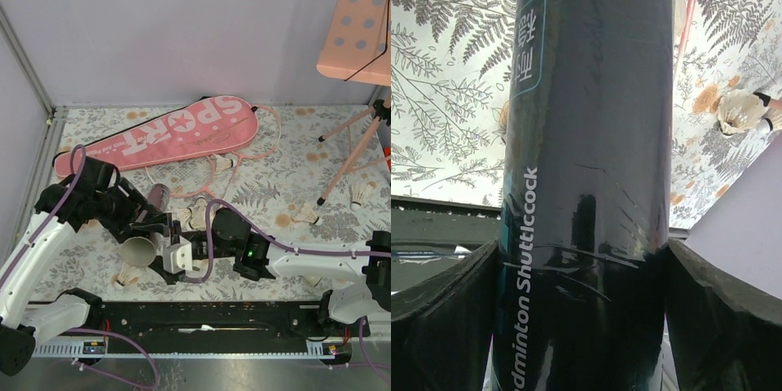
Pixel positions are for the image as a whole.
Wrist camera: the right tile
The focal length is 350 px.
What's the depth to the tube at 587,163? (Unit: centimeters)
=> Roughly 10.9 centimeters.
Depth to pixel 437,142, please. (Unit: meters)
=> Roughly 0.299 meters.
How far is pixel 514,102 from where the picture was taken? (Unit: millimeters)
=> Roughly 120 millimeters.
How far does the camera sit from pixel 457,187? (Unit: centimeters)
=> Roughly 34.5 centimeters.
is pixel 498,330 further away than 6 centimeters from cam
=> Yes.
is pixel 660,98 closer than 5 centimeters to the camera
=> No.
